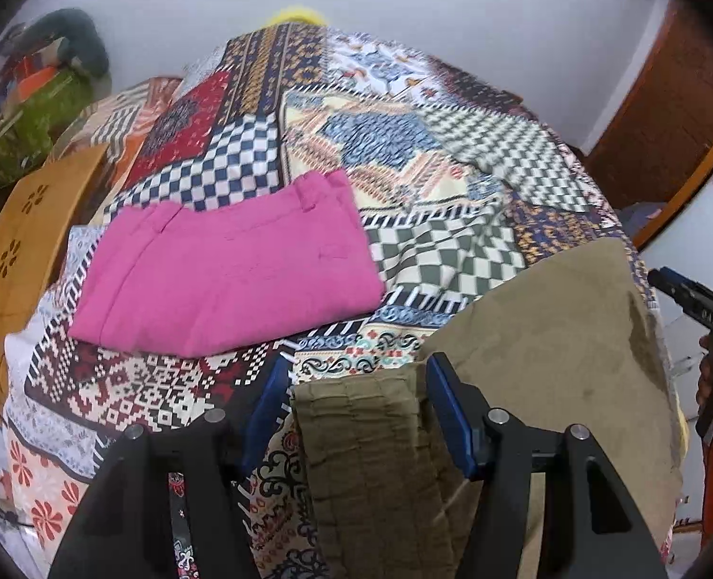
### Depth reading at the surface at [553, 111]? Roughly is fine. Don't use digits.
One hundred thirty-three centimetres

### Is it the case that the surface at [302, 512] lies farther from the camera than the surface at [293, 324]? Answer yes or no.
No

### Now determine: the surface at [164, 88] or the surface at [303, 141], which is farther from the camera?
The surface at [164, 88]

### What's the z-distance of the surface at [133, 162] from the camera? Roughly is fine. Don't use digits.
Thirty-two centimetres

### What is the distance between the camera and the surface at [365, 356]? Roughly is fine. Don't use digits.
Fifteen centimetres

